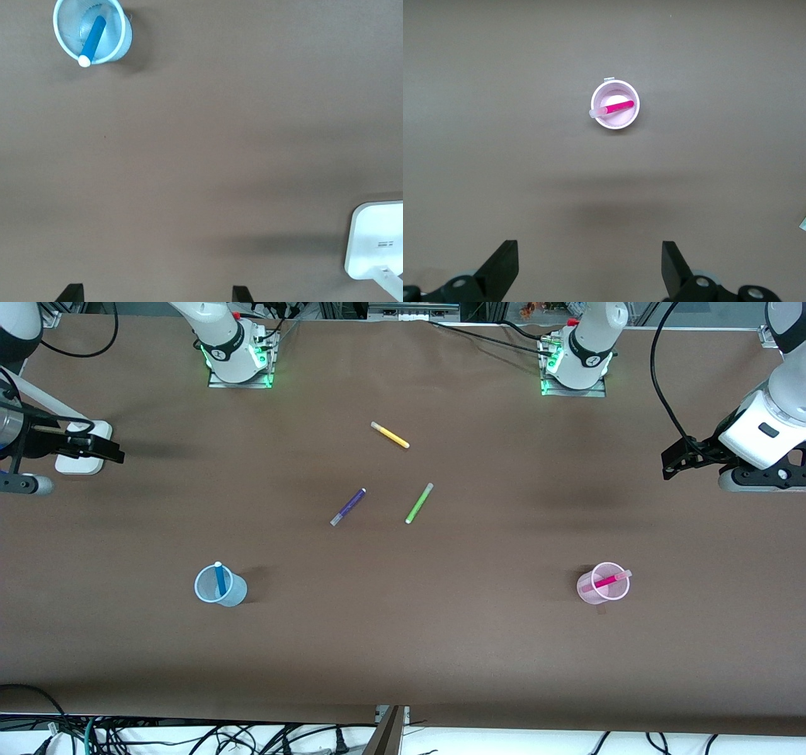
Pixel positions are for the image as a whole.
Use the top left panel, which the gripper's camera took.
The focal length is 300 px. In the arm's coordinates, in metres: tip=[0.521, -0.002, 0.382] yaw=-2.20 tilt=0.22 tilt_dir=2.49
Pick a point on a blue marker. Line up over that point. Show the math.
Blue marker: at (92, 40)
Where the gripper would land: (173, 147)
Error right in the image ≈ -0.103 m
Error up in the image ≈ 0.164 m
Image right, in the arm's axes = (cos(yaw), sin(yaw)) = (cos(-2.20), sin(-2.20)) = (-0.589, -0.808)
Image up, in the arm's axes = (-sin(yaw), cos(yaw)) = (0.808, -0.589)
Move = error right * image right + error up * image up = -0.103 * (-0.589, -0.808) + 0.164 * (0.808, -0.589) = (0.193, -0.013) m
New position = tip + move = (0.521, -0.002) + (0.193, -0.013) = (0.714, -0.015) m
Distance to move = sqrt(0.193^2 + (-0.013)^2) = 0.193 m
Lined up already (within 0.02 m)? 0.193 >= 0.02, so no
